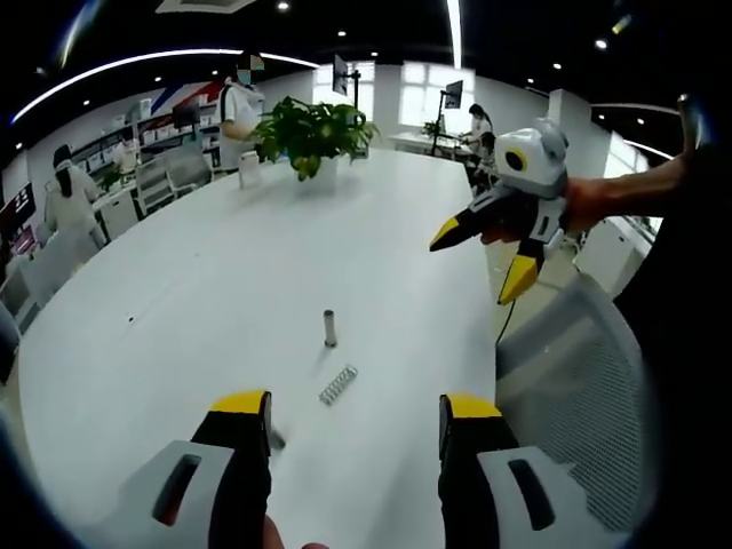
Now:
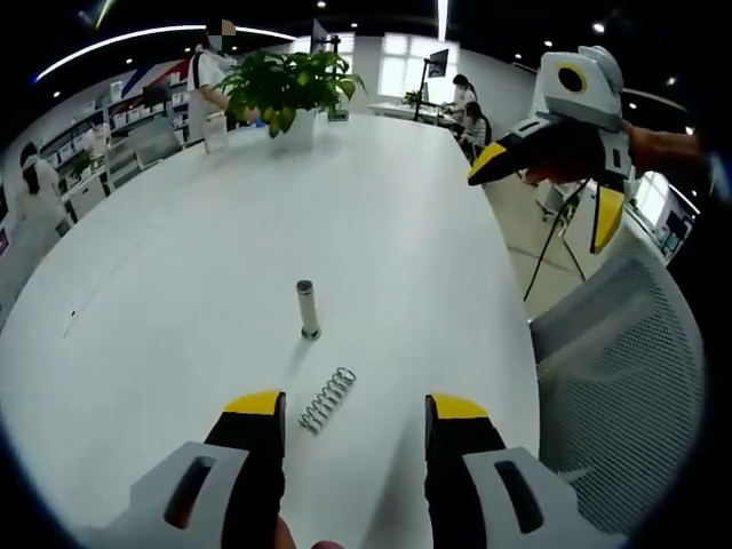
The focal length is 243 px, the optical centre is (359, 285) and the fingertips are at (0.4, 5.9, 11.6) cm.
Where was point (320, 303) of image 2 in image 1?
[339, 325]
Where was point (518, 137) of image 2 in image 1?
[471, 212]
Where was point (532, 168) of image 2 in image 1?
[485, 233]
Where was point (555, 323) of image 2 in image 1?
[514, 346]
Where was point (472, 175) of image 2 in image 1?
[433, 244]
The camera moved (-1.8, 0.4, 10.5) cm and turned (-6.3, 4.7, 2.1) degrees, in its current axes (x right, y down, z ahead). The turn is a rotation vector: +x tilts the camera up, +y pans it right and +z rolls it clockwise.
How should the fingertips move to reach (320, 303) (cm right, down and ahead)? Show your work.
Same point in image 1: (339, 325)
Lens distortion: small
Corrected for the turn = (339, 325) rotated by (6.3, -4.7, -2.1) degrees = (320, 299)
Parallax in y = 299 - 303 = -4 px, too small to triangulate
Estimated depth: about 22.5 cm
Right of the camera = (x - centre x) * depth / focal length = (320 - 359) * 22.5 / 243 = -3.6 cm
Down from the camera = (y - centre y) * depth / focal length = (303 - 285) * 22.5 / 243 = 1.7 cm
From the fingertips = (right, down, depth) - fingertips = (-3.6, 1.7, 22.5) - (0.4, 5.9, 11.6) = (-4.0, -4.2, 10.9) cm
Would the fingertips close on that exact spot? no
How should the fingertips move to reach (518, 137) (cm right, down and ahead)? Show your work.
Same point in image 1: (471, 212)
Lens distortion: too large to triangulate
Estimated depth: about 14.7 cm
Right of the camera: about 13.7 cm
Down from the camera: about -12.8 cm
From the fingertips = (right, down, depth) - fingertips = (13.7, -12.8, 14.7) - (0.4, 5.9, 11.6) = (13.3, -18.7, 3.1) cm
Would the fingertips close on that exact spot? no
